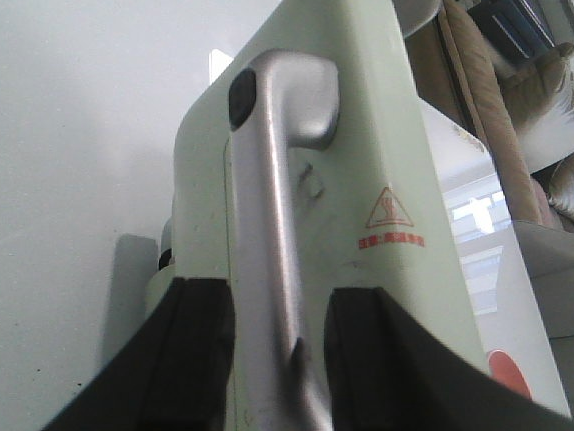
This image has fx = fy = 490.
### I'd like the distance from the camera to the lid handle near (x=274, y=255). In centimeters, please.
11.3

### Could you figure out which of pixel (x=263, y=135) and pixel (x=63, y=147) is farther away?
pixel (x=63, y=147)

### how far pixel (x=63, y=147) from the lid handle near (x=274, y=255)
In centimeters, please.
28.9

